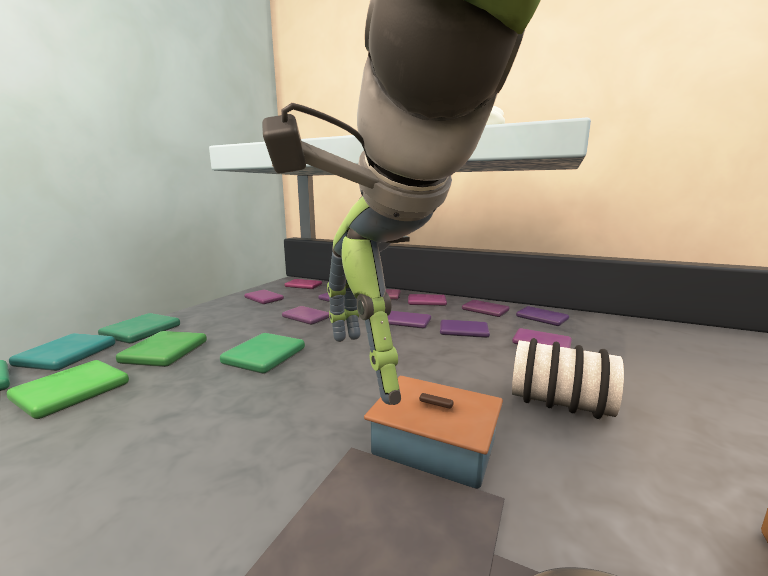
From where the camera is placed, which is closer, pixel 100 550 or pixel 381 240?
pixel 381 240

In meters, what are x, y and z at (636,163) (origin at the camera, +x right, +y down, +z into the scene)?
(1.064, -0.525, 1.550)

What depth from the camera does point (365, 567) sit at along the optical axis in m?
0.37

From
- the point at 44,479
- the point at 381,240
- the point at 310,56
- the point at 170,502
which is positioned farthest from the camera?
the point at 310,56

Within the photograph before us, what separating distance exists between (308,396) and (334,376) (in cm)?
8.6

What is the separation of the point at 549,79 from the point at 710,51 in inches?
21.67

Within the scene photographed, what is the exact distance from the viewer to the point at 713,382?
736 mm

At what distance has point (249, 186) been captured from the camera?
6.921 feet

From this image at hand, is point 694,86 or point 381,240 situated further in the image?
point 694,86

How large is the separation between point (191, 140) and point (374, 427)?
1779 mm

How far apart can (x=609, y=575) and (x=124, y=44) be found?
2.06m

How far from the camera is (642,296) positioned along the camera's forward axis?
3.556 feet

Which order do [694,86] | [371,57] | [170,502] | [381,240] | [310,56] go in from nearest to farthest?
[371,57] → [381,240] → [170,502] → [694,86] → [310,56]

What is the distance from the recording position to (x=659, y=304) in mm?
1070

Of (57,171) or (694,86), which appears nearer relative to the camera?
(57,171)

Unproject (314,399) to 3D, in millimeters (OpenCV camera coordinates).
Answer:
(-129, 206, 680)

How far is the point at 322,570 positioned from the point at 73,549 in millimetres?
274

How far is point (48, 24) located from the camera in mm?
1243

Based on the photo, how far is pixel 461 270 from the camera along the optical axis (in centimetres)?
130.1

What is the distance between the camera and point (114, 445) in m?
0.56

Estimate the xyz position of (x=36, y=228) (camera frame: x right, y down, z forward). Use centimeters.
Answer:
(-120.2, -20.6, 127.2)

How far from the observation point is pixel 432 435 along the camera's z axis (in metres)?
0.47

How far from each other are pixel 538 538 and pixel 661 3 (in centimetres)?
190.7
